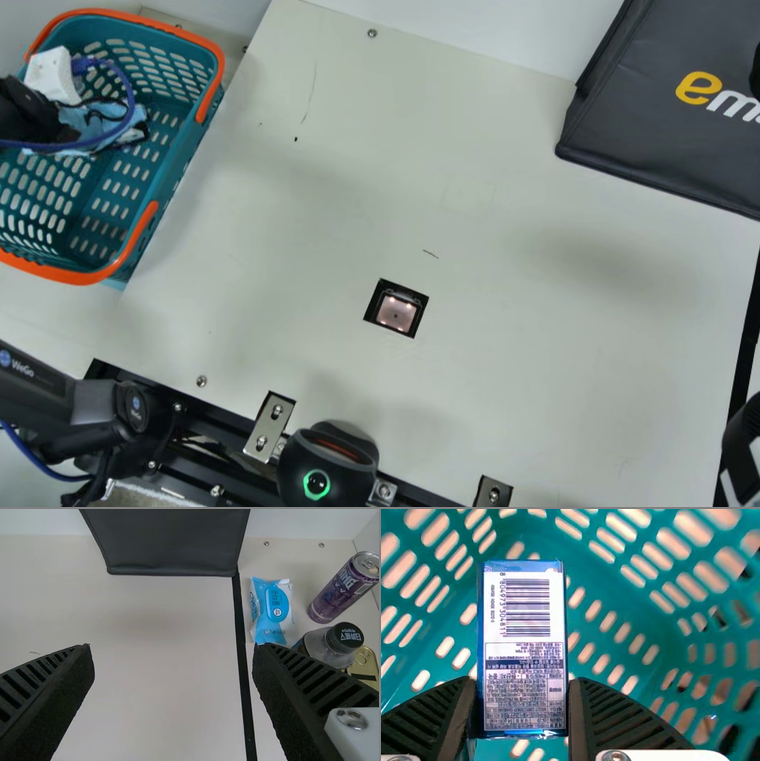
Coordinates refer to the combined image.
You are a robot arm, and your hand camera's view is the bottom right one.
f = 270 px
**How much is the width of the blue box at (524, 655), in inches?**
1.5

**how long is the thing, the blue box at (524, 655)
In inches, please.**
3.0

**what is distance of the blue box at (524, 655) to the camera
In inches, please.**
4.6

